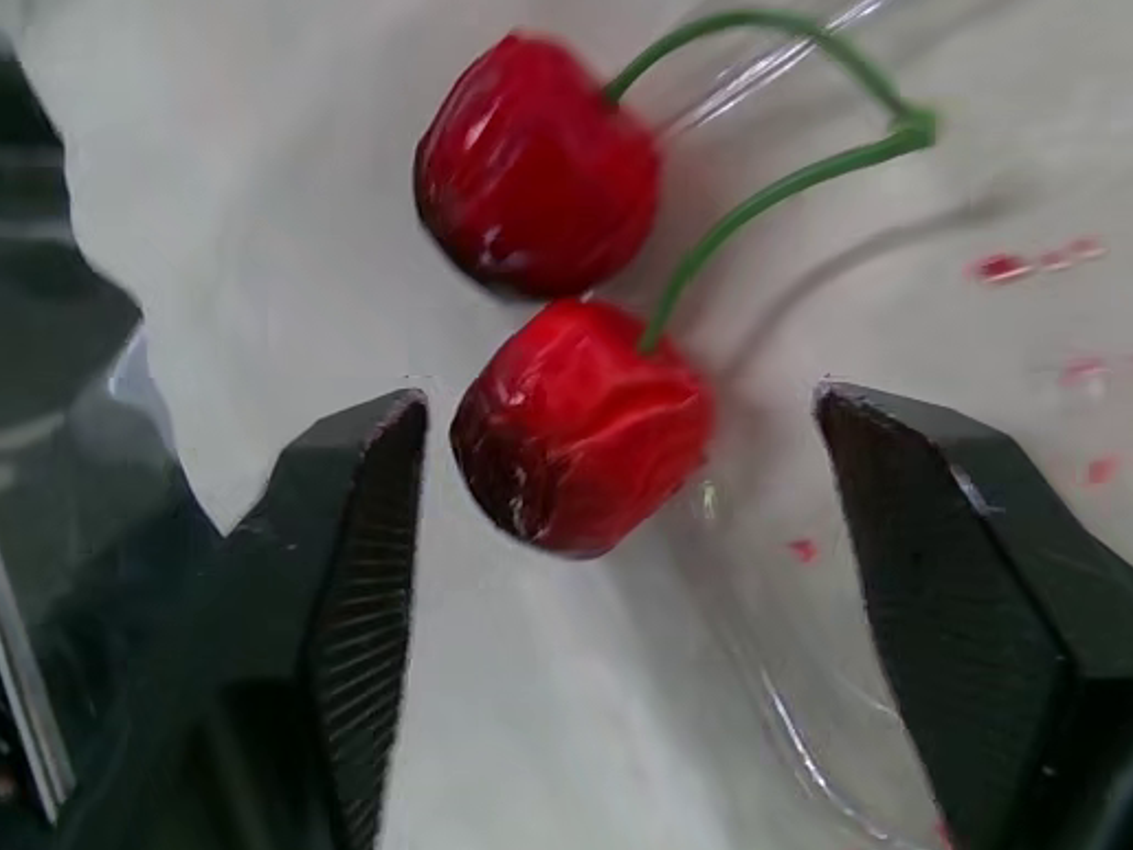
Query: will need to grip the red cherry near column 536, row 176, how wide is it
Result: 0.030 meters
